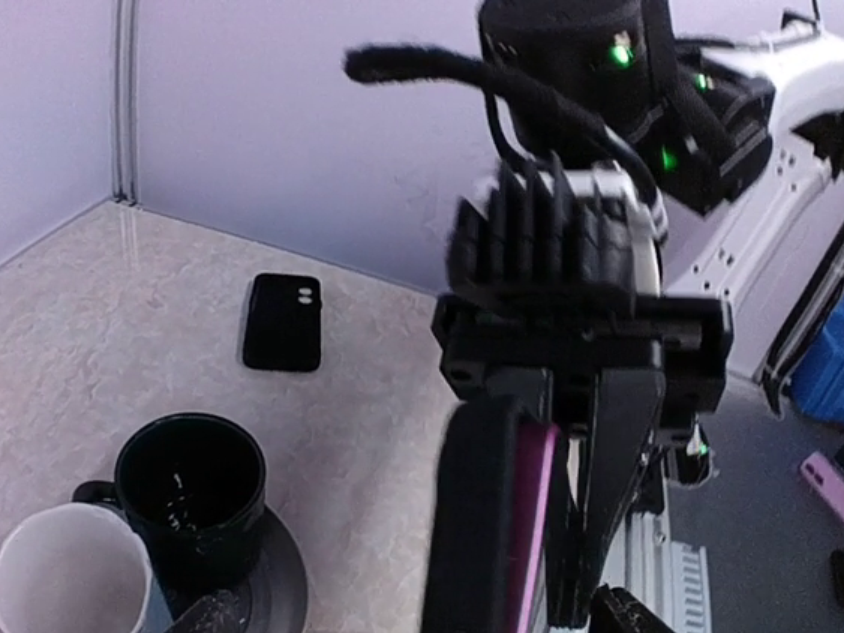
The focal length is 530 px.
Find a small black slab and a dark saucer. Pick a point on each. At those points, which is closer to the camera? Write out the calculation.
Small black slab: pixel (282, 320), depth ≈ 54.2 cm
Dark saucer: pixel (278, 585), depth ≈ 32.0 cm
Comparison: 32.0 < 54.2
Answer: dark saucer
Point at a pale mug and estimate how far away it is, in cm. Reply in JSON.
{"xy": [68, 600], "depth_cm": 22.6}
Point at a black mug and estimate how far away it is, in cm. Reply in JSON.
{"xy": [195, 488], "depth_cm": 34.1}
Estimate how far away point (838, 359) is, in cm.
53.3
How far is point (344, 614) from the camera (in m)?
0.33
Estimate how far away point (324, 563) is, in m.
0.35
